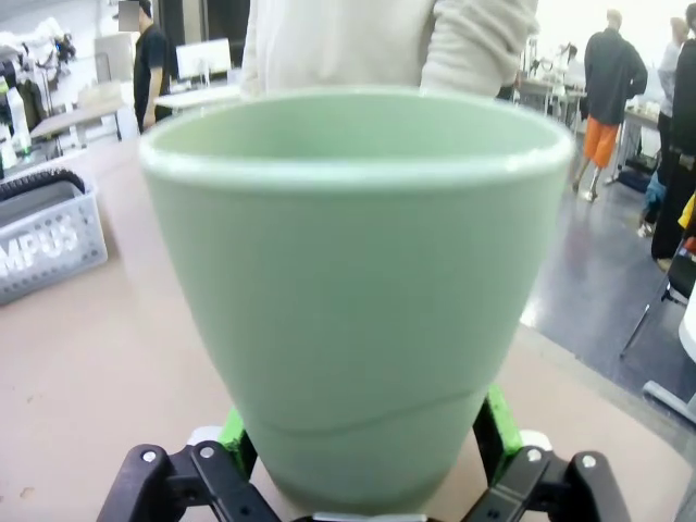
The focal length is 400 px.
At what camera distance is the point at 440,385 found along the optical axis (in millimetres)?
68

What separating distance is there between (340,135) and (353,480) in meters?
0.097

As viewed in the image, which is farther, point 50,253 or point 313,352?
point 50,253

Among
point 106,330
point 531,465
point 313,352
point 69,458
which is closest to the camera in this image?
point 313,352

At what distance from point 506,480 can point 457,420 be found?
0.021 metres

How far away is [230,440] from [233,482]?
19 millimetres

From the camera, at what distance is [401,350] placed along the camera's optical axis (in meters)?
0.060

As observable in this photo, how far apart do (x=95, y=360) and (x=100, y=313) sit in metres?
0.055

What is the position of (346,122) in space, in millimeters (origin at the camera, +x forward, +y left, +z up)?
(115, -1, 46)

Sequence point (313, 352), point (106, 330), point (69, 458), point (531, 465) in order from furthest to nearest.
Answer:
point (106, 330) → point (69, 458) → point (531, 465) → point (313, 352)

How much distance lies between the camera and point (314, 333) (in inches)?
2.26

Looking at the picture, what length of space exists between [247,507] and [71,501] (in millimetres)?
149

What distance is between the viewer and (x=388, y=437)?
0.075 m

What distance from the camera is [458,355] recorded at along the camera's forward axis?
6.5cm

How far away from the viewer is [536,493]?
0.268 feet

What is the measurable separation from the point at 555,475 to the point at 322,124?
119 millimetres

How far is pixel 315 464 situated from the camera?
8.5cm

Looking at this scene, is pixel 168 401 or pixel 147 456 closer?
pixel 147 456

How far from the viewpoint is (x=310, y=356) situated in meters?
0.060

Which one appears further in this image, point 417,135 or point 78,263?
point 78,263

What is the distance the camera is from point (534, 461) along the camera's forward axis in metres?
0.084

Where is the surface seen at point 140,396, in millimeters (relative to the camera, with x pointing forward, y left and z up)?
(208, 120, -73)

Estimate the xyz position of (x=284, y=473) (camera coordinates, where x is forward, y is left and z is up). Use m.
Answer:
(0.097, 0.016, -0.054)
